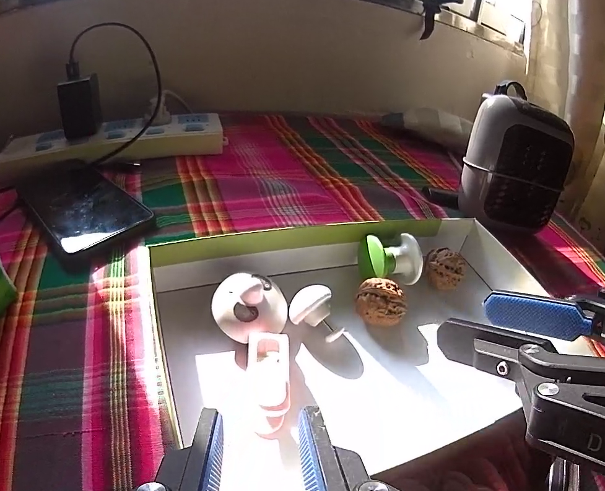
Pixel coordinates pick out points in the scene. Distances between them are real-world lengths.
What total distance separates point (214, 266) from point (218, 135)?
0.690 ft

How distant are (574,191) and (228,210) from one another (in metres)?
0.507

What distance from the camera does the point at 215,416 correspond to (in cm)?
10.4

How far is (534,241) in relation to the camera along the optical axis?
36.0 cm

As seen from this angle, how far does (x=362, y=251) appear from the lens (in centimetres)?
24.5

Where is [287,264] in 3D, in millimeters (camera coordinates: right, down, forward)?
(-10, 12, 238)

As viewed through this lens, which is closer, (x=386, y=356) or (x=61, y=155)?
(x=386, y=356)

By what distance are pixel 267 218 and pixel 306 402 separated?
0.518ft

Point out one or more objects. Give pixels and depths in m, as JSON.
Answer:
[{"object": "plaid cloth", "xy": [291, 179], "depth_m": 0.357}]

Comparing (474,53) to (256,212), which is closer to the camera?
(256,212)

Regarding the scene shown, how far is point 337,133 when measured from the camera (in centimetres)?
50.4

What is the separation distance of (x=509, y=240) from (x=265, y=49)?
388 mm

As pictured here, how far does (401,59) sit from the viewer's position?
0.544 meters

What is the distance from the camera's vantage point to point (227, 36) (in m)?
0.456

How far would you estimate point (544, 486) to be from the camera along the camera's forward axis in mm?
135

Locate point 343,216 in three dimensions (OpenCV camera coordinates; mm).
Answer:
(34, -25, 318)

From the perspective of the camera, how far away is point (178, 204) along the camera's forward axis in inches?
11.74

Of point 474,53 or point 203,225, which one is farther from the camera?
point 474,53
